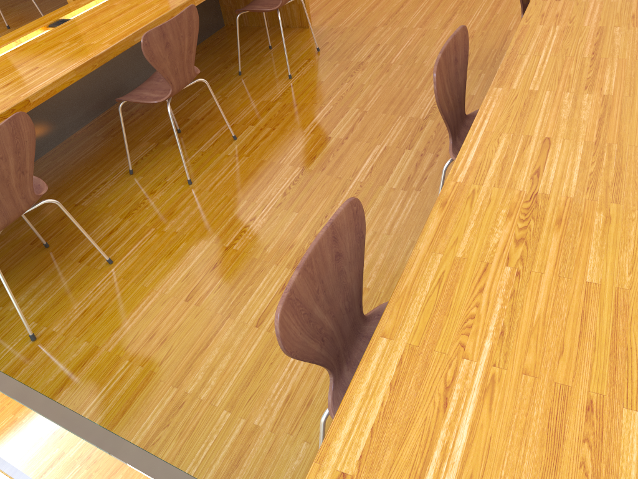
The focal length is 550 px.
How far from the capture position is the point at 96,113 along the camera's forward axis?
3282mm

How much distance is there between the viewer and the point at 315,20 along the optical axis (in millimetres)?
4063

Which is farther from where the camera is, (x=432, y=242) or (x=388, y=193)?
(x=388, y=193)

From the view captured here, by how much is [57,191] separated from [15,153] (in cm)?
99

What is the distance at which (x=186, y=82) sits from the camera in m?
2.49

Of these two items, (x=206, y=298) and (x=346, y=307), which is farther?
(x=206, y=298)

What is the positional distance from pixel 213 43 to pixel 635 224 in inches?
137

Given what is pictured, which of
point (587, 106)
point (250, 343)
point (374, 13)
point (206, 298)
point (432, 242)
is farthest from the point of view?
point (374, 13)

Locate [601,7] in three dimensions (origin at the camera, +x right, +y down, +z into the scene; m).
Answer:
(1.02, -0.83, 1.99)

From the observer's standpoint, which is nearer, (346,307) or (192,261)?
(346,307)

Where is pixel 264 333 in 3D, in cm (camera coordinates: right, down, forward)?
(-18, 31, 183)

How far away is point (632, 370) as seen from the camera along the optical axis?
87 cm

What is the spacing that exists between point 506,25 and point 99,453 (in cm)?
356

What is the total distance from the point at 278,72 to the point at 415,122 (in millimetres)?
1111

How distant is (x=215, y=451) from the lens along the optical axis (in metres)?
1.52

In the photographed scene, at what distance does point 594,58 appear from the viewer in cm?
169

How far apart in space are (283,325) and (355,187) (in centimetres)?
150

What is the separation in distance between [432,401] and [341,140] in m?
1.98

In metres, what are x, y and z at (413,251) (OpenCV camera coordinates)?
(0.20, 0.03, 1.14)

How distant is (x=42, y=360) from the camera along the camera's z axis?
187cm

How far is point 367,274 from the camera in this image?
6.47 feet

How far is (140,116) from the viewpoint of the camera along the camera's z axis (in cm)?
322

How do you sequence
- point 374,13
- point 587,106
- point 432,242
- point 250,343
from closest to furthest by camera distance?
point 432,242 < point 587,106 < point 250,343 < point 374,13
